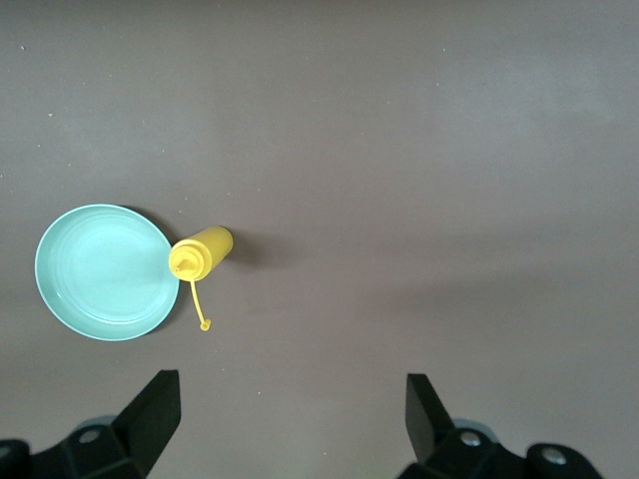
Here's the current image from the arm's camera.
displacement to the yellow squeeze bottle, fingertip origin, gripper axes
A rough figure will do. Don't use digits. left: twelve centimetres, then up: two centimetres, then forward: twenty-six centimetres
